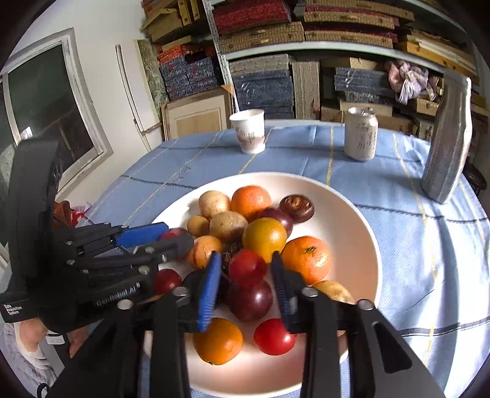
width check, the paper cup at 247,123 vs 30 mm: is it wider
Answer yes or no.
Yes.
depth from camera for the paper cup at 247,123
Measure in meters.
I'd say 0.343 m.
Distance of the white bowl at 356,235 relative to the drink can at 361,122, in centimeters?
Straight line: 21.3 cm.
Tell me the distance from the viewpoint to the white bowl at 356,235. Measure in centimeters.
About 16.5 cm.
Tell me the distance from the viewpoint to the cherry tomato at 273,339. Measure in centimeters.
10.8 cm or so.
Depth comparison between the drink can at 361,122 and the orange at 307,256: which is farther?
The drink can is the farther one.
